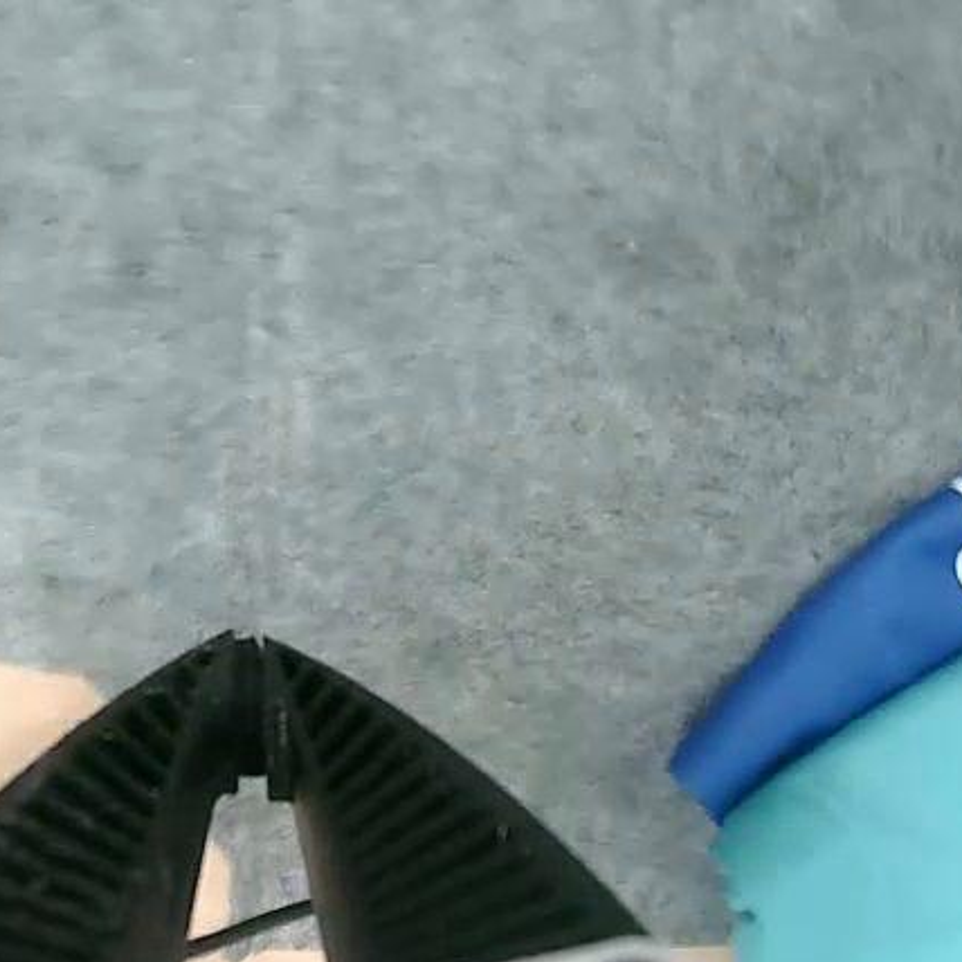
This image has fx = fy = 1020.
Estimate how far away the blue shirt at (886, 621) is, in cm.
25.3
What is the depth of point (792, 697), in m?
0.262
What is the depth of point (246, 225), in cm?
22.4
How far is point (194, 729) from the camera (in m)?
0.111
